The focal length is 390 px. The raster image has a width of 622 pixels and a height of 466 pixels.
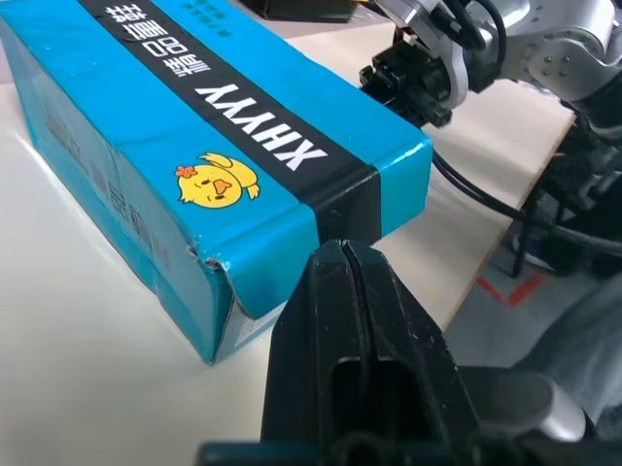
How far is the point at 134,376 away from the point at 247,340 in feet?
0.180

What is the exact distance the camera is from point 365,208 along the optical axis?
171mm

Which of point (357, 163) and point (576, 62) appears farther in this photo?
point (576, 62)

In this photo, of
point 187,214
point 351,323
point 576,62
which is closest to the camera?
point 351,323

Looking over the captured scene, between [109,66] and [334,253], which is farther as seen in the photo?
[109,66]

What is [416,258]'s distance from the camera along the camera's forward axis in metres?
0.283

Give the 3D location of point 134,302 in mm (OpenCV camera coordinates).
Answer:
(-91, 35, 201)

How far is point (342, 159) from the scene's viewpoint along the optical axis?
0.169 meters

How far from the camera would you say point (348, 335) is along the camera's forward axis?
0.062 metres

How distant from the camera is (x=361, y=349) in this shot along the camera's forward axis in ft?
0.198

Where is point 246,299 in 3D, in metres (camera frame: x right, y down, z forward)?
(-0.022, 0.023, 0.137)

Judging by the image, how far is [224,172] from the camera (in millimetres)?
150

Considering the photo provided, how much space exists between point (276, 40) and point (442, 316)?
8.01 inches

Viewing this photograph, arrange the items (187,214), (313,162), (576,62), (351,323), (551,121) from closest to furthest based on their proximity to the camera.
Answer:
(351,323) < (187,214) < (313,162) < (576,62) < (551,121)

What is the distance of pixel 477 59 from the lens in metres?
0.271

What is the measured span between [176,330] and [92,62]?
0.451 ft

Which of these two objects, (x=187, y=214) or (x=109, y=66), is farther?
(x=109, y=66)

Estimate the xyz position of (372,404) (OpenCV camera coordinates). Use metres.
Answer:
(0.010, 0.027, 0.061)

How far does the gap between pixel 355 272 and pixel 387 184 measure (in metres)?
0.108

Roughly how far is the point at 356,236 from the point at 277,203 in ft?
0.151

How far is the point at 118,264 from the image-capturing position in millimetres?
212

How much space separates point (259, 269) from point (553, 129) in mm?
580

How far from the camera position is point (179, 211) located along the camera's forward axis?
0.134 metres
